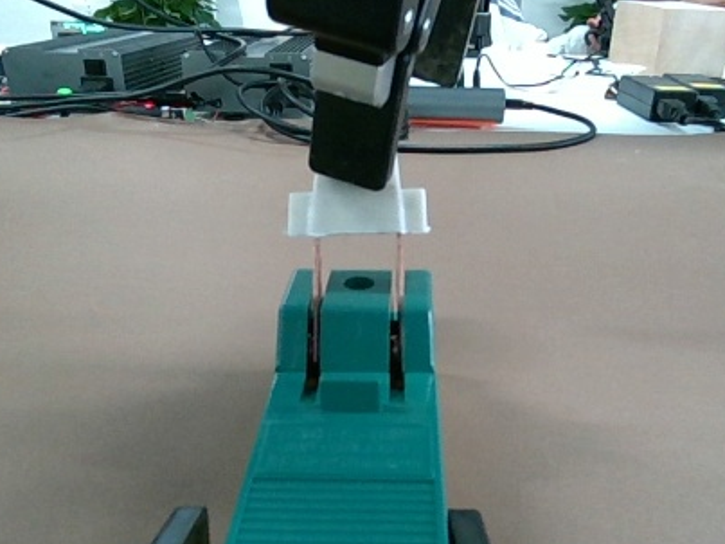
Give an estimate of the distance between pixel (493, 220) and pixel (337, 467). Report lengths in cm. 26.8
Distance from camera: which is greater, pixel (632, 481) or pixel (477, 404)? pixel (477, 404)
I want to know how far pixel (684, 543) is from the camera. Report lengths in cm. 16.8
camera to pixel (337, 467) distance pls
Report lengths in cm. 14.8
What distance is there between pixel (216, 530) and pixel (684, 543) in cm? 11.8
